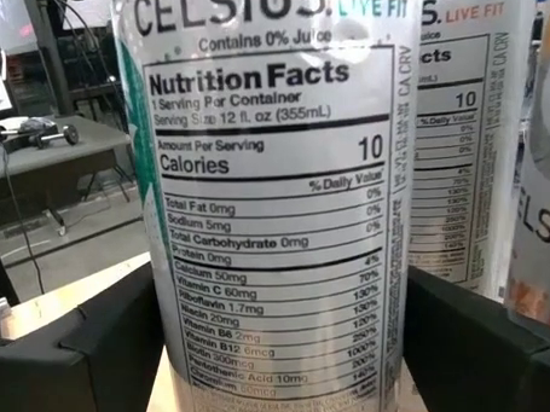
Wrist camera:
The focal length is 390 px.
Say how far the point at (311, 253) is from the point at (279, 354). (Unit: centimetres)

~2.0 centimeters

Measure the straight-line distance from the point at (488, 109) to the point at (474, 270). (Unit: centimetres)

Around 4.8 centimeters, point to point.

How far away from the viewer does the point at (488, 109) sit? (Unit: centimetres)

Around 10.5 centimeters.

